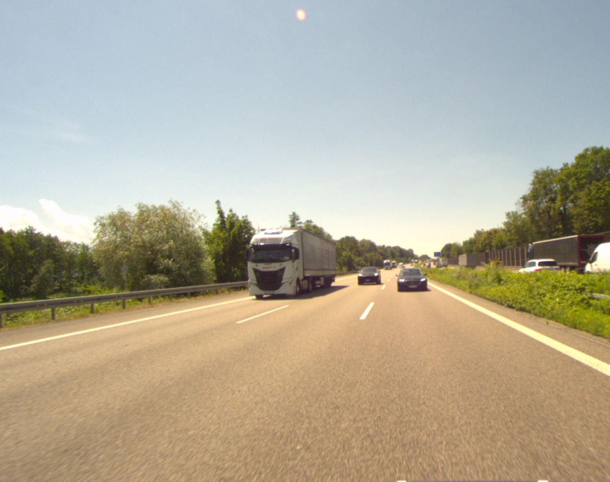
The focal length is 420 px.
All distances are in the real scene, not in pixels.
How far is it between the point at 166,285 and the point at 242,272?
34.2ft

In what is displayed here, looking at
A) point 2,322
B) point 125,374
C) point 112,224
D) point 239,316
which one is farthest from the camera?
point 112,224

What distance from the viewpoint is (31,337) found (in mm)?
13502

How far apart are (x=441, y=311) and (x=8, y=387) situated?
11496mm

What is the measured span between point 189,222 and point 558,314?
27.9 meters

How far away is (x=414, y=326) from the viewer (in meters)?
11.0

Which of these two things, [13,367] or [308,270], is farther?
[308,270]

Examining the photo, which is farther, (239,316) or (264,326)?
(239,316)

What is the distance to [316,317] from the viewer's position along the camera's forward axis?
14431 mm

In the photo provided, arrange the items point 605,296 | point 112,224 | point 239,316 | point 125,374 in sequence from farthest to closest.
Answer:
point 112,224 → point 239,316 → point 605,296 → point 125,374

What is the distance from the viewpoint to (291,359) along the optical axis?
25.9 feet

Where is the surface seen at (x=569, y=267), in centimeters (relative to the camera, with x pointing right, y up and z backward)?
(1482, -142, -2072)

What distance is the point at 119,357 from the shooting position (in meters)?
9.45

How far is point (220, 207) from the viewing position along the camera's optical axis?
42699 millimetres

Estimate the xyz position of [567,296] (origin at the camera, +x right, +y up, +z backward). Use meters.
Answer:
(7.21, -1.49, -10.12)

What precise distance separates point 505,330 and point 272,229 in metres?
19.2

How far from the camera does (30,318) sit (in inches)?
752

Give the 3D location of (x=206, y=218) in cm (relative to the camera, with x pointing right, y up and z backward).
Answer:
(-693, 159, -3437)

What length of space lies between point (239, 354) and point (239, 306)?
40.0 ft

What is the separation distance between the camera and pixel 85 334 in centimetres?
1332

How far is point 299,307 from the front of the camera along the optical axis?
1830 cm

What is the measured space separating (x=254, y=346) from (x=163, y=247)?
2341 cm
